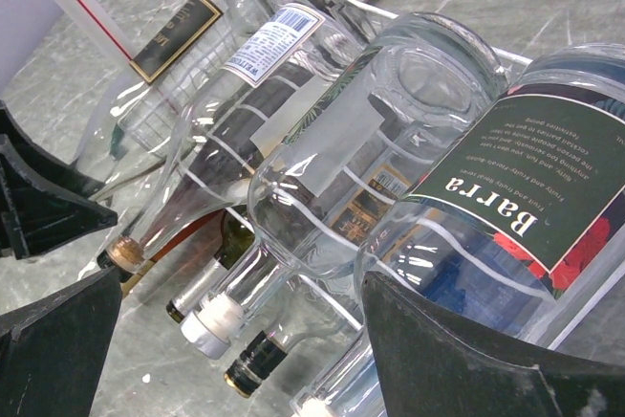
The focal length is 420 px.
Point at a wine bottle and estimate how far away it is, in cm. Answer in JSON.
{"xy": [409, 96], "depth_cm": 23.7}
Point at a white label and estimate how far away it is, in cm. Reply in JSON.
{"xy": [282, 33], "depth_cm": 28.0}
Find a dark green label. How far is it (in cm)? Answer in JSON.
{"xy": [547, 160], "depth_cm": 16.7}
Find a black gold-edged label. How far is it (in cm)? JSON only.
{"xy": [186, 29], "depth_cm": 33.3}
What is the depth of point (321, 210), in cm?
24.3
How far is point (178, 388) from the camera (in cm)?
41.5
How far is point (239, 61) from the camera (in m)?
0.285
